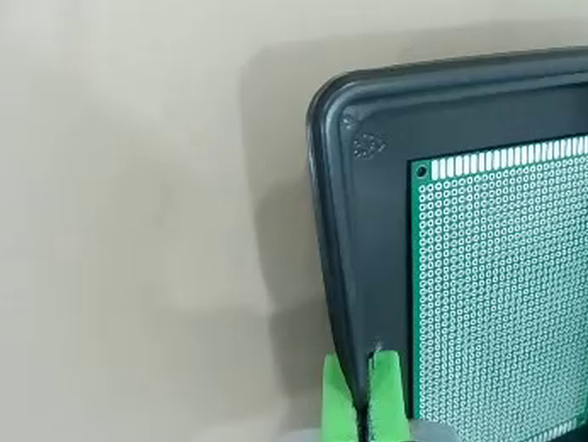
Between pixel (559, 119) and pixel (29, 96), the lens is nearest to pixel (29, 96).
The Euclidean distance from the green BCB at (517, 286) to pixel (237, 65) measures 10 centimetres.
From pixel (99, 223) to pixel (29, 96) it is 3 centimetres.
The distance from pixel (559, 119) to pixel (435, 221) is 5 centimetres.
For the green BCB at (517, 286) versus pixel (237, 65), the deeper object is the green BCB at (517, 286).
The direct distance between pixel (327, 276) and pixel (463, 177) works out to 5 centimetres.
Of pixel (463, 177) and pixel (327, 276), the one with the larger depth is pixel (463, 177).
